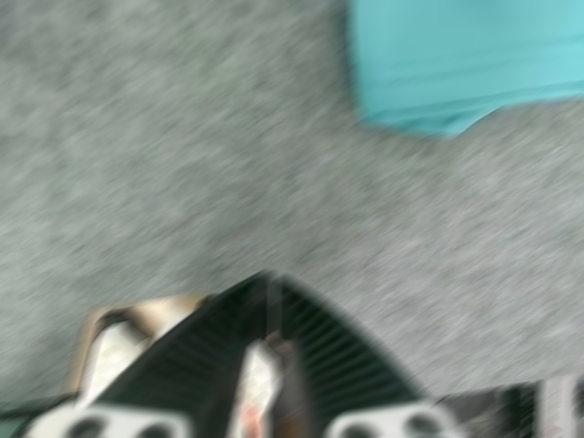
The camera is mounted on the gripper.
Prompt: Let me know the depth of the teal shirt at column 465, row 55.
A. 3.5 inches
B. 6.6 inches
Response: B. 6.6 inches

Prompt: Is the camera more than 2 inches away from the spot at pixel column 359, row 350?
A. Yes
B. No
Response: A. Yes

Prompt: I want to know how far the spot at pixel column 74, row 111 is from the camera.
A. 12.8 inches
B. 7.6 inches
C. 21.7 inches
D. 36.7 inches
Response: B. 7.6 inches

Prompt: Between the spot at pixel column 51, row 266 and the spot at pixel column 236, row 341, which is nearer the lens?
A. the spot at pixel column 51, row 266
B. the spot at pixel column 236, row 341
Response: B. the spot at pixel column 236, row 341

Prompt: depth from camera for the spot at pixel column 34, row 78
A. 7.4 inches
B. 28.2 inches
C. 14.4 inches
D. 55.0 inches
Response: A. 7.4 inches

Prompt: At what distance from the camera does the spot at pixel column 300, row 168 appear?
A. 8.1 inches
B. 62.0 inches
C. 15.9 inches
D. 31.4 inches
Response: A. 8.1 inches

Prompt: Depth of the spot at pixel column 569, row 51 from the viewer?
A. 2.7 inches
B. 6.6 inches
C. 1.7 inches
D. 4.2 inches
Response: B. 6.6 inches

